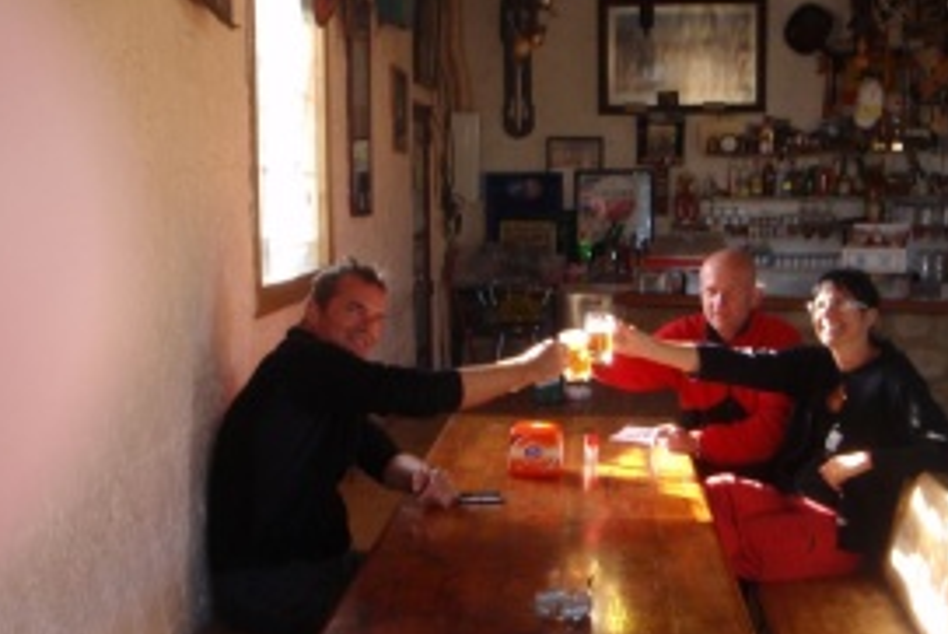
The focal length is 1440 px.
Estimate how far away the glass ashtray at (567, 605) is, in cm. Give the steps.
Endpoints: (533, 605), (593, 605)
Actual size ≈ 10.5 cm
Size in pixels = 593 - 533 = 60 px
Depth = focal length * actual size / size in pixels = 1440 * 10.5 / 60 = 252.0 cm
